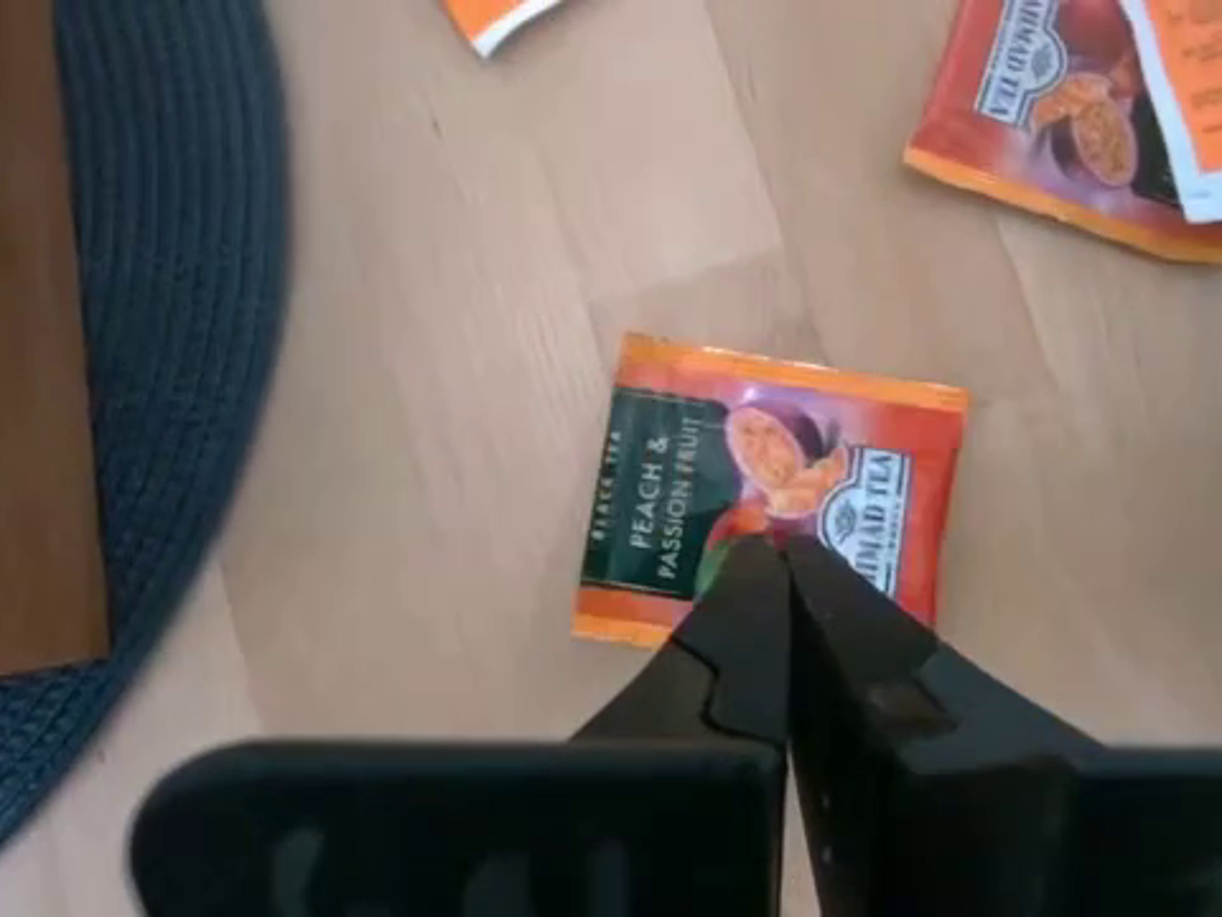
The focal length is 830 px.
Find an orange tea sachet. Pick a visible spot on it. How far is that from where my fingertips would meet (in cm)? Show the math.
Where the fingertips would meet: pixel (772, 592), depth ≈ 10.9 cm
Orange tea sachet: pixel (762, 447), depth ≈ 17.9 cm
Ahead = object depth - fingertip depth = 17.9 - 10.9 = 7.0 cm
Right of the fingertips ≈ 0.5 cm
Down from the fingertips ≈ -2.0 cm
Distance = sqrt(ahead^2 + right^2 + down^2) = sqrt(7.0^2 + 0.5^2 + (-2.0)^2) = 7.3 cm
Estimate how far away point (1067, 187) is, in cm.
18.5
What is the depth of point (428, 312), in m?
0.18
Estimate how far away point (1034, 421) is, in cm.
18.2
